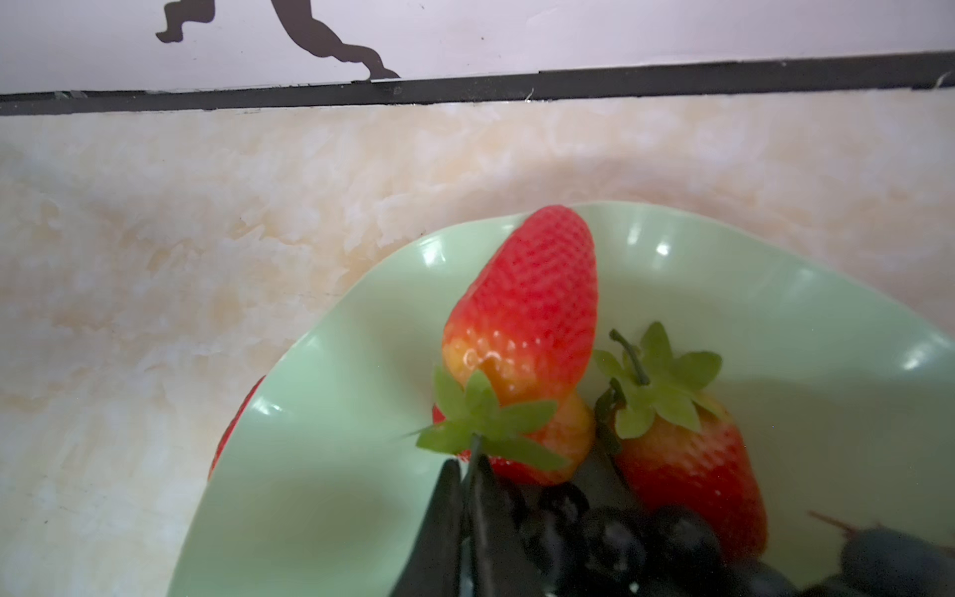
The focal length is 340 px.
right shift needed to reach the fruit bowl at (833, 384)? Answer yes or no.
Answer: Yes.
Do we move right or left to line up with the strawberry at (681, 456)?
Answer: Right.
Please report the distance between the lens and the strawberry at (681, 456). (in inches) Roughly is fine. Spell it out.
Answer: Four inches.
